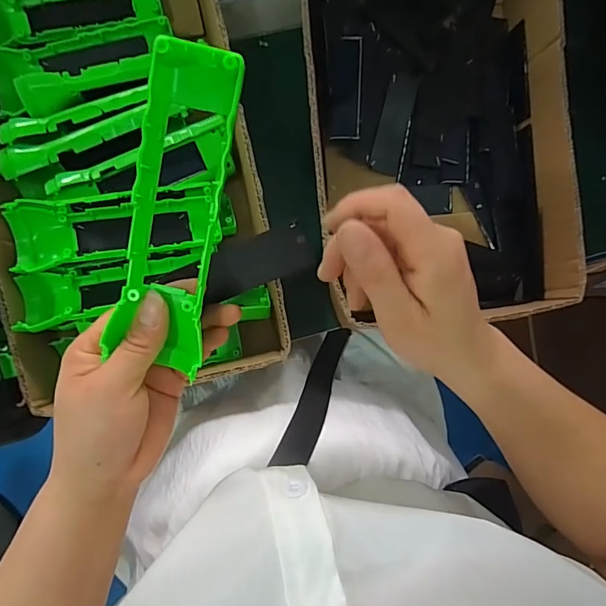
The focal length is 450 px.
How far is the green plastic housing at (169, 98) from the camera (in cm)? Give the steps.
Edges: (217, 48), (160, 365)
True span ≈ 16.6 cm
Apparent span = √((217 − 160)² + (365 − 48)²) = 322 px
Depth = focal length × true span / apparent span = 450 × 16.6 / 322 = 23.2 cm
